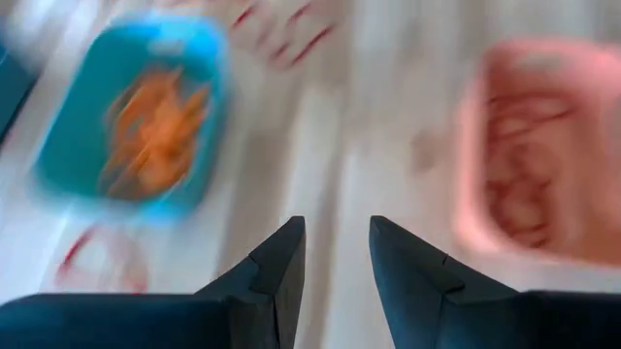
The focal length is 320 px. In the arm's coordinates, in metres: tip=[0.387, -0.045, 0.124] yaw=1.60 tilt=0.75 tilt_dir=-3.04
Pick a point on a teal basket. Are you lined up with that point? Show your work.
Teal basket: at (167, 42)
Going straight down, the gripper lands at: (340, 272)
Offset right in the picture ≈ -0.137 m
Offset up in the picture ≈ 0.180 m
Picture right, in the arm's axes = (cos(yaw), sin(yaw)) = (cos(1.60), sin(1.60)) = (-0.029, 1.000)
Picture up, in the arm's axes = (-sin(yaw), cos(yaw)) = (-1.000, -0.029)
Move = offset right * picture right + offset up * picture up = -0.137 * (-0.029, 1.000) + 0.180 * (-1.000, -0.029) = (-0.176, -0.142) m
New position = tip + move = (0.387, -0.045) + (-0.176, -0.142) = (0.211, -0.187) m
Distance to move = sqrt((-0.176)^2 + (-0.142)^2) = 0.226 m
Lined up (within 0.02 m)? 0.226 >= 0.02, so no
